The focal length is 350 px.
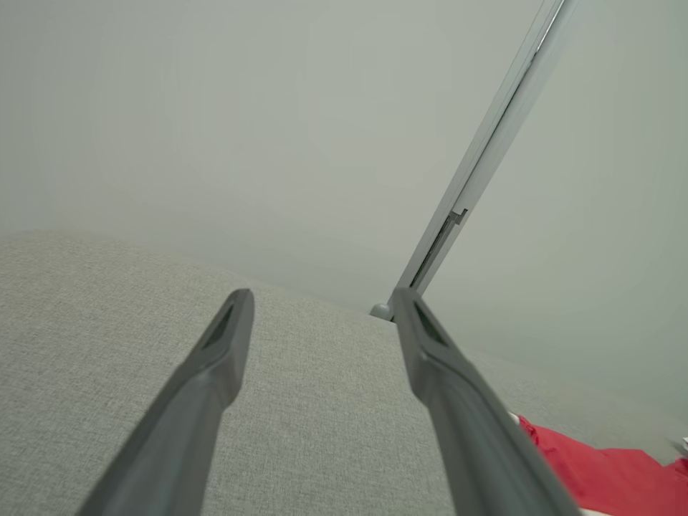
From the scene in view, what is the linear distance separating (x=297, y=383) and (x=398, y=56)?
1.836 ft

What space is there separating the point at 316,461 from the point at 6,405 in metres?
0.181

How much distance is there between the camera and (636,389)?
0.899m

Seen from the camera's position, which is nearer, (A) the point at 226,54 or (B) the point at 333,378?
(B) the point at 333,378

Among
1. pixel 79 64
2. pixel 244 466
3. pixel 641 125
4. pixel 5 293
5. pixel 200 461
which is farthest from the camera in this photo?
pixel 641 125

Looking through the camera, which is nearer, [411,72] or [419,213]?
[411,72]

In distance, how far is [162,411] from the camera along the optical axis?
0.201ft

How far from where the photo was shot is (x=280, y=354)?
0.298m

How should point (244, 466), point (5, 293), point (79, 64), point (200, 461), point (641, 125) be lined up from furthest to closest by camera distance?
point (641, 125) → point (79, 64) → point (5, 293) → point (244, 466) → point (200, 461)

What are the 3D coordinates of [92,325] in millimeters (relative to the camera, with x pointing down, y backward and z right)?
(51, -251, -189)

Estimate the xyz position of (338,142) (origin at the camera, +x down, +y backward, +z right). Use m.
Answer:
(-0.208, -0.644, -0.010)

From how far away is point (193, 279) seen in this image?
1.206 feet

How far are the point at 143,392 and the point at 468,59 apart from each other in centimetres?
66.9

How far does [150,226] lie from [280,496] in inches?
24.90

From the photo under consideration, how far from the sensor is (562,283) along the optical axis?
774 millimetres

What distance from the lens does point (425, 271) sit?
75.6cm

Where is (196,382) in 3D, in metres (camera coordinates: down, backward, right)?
(0.025, -0.067, -0.029)

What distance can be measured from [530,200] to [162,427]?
77.2cm

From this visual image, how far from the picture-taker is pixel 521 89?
2.078 feet

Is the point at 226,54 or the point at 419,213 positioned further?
the point at 419,213

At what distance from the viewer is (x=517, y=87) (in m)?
0.634

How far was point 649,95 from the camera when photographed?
63.7cm

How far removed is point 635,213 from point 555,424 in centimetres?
57.6
